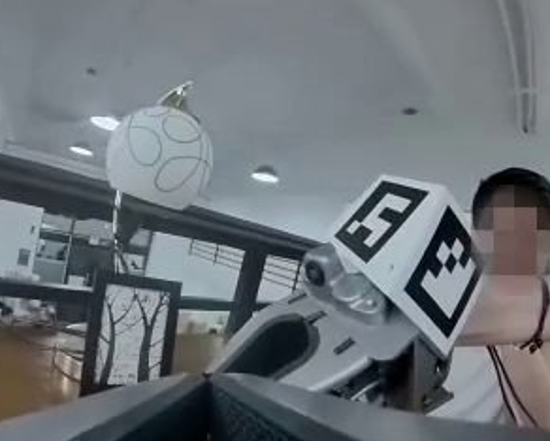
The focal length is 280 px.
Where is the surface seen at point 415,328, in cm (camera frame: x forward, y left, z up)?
(14.1, -7.5, -5.5)

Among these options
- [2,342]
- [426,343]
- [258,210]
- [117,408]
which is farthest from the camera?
[258,210]

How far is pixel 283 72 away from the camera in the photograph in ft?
11.26

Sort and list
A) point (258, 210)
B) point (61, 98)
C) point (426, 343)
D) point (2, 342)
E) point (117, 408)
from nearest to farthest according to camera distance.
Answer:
point (117, 408) → point (426, 343) → point (2, 342) → point (61, 98) → point (258, 210)

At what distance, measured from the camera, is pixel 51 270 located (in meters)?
4.93

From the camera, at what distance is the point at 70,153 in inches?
196.72

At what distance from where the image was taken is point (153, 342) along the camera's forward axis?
1.014 feet

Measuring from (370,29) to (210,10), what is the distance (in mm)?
1681

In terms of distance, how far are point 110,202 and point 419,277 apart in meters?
0.49

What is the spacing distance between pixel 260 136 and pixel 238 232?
4.30 meters

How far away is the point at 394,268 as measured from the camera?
0.469 ft

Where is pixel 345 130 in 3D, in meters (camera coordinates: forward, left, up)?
(4.352, -1.103, 1.361)

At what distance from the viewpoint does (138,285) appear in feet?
1.02

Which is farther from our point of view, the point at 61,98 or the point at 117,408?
the point at 61,98

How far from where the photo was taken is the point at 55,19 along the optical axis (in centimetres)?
237.1

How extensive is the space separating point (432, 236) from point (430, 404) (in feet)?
0.44

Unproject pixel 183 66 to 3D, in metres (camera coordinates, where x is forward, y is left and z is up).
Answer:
(3.380, 1.126, 2.057)

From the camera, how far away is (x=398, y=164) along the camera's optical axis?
4974 millimetres

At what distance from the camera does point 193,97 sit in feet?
12.94

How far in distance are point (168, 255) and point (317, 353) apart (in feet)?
20.53

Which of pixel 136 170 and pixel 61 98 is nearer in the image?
pixel 136 170

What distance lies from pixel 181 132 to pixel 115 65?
4141mm

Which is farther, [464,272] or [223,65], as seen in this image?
[223,65]
